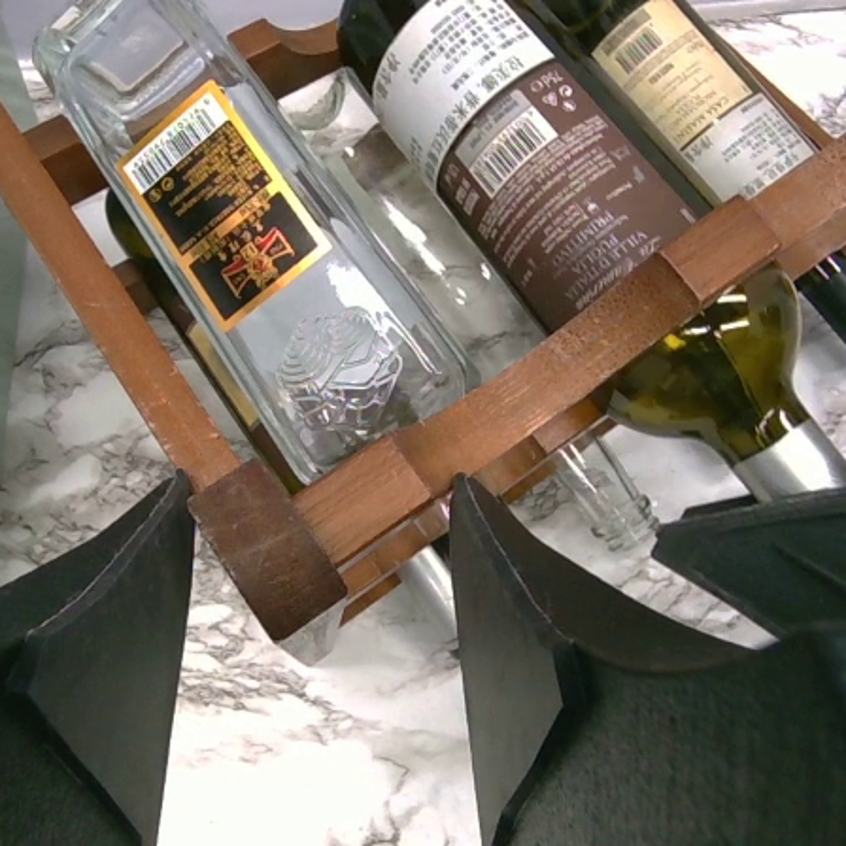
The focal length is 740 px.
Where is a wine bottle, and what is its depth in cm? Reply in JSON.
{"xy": [323, 335], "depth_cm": 22.9}
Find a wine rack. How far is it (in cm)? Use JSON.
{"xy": [316, 554], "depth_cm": 12.8}
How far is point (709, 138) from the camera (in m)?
0.411
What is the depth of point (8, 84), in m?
0.407
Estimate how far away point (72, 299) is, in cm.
16.1
